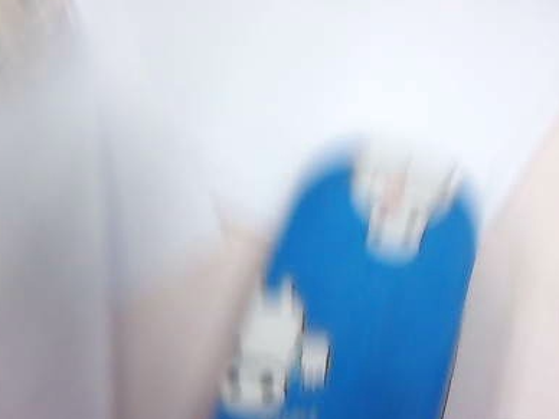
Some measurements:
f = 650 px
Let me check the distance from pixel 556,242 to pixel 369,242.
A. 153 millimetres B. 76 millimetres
B.
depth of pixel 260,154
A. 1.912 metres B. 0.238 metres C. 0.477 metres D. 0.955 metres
B.
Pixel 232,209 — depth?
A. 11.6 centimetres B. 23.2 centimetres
B.
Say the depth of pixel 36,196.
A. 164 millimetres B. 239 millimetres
B.
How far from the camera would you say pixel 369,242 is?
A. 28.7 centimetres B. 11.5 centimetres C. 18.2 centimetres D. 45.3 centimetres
C.
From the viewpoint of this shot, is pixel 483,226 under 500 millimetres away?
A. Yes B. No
A.
